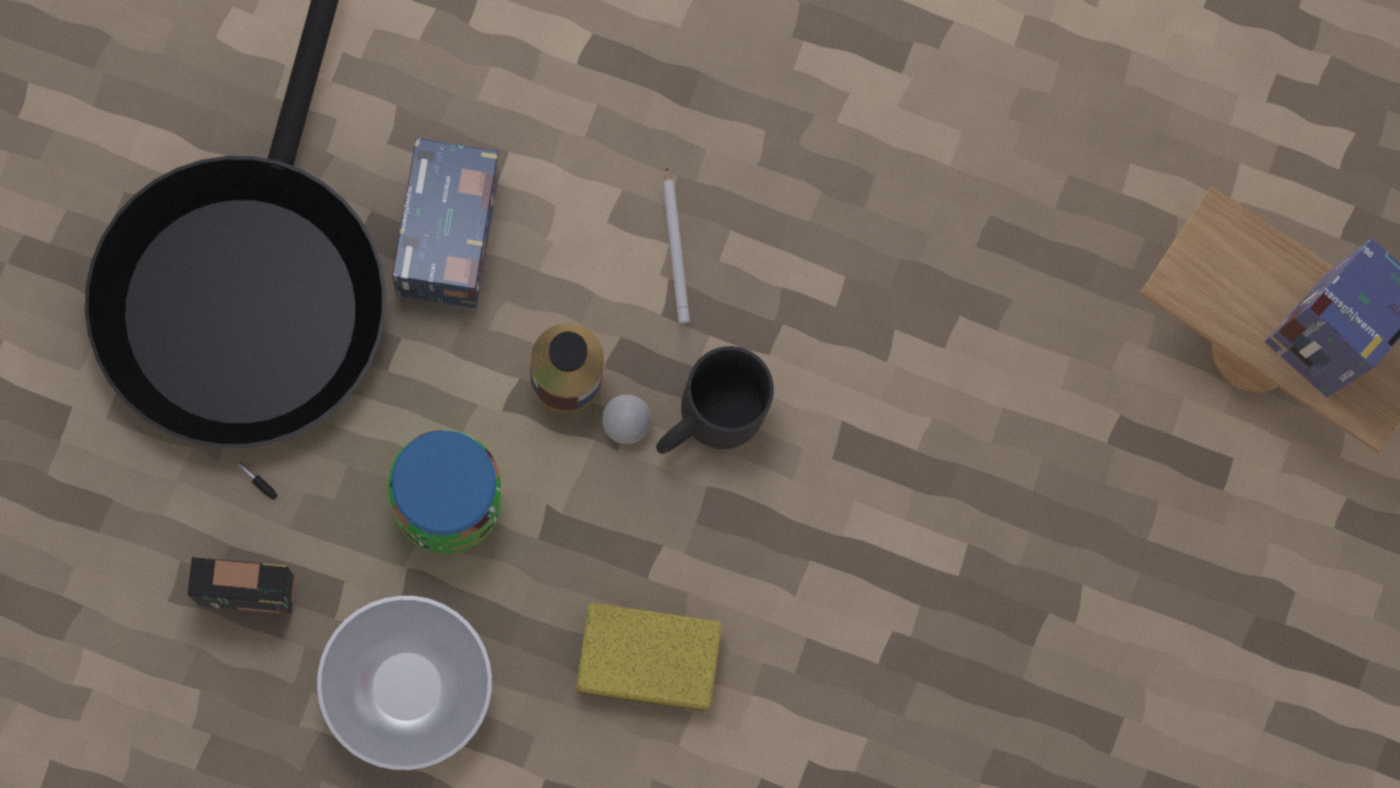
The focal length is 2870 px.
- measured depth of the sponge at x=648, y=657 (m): 2.28
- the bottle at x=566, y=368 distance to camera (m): 2.23
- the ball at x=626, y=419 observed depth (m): 2.31
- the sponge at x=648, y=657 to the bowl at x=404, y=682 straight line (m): 0.20
